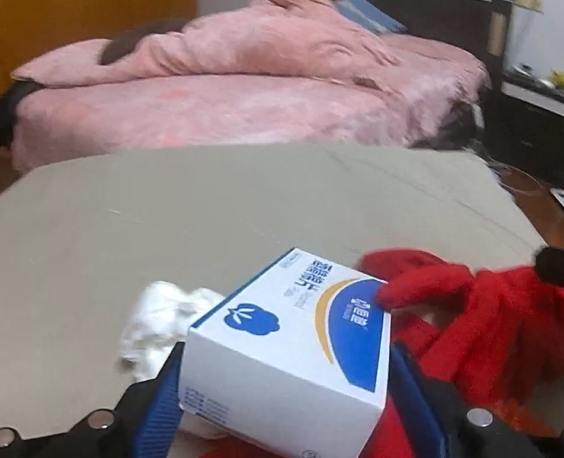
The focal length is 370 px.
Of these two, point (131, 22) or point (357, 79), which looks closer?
point (357, 79)

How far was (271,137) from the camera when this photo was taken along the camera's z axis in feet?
2.00

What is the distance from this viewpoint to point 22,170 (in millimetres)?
1242

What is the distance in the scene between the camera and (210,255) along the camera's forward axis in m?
0.25

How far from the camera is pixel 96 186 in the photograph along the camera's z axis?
0.34 m

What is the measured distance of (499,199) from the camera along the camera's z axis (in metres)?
0.33

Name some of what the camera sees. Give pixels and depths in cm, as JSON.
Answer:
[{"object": "crumpled white tissue", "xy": [159, 322], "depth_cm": 14.9}]

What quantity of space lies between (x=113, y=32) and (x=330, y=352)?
3377mm

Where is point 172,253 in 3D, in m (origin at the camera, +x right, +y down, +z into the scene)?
(-0.078, 0.017, 0.250)

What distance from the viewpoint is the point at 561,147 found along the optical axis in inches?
54.93

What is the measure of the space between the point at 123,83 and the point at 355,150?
0.90m

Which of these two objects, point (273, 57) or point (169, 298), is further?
point (273, 57)

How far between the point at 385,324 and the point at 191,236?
180 mm

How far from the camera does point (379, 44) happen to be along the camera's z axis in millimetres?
1260

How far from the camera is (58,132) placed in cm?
80.6

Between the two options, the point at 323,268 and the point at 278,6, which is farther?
the point at 278,6

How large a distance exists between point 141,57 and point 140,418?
3.934 ft

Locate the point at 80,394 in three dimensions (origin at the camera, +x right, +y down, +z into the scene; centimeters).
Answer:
(-10.6, 8.4, 15.4)
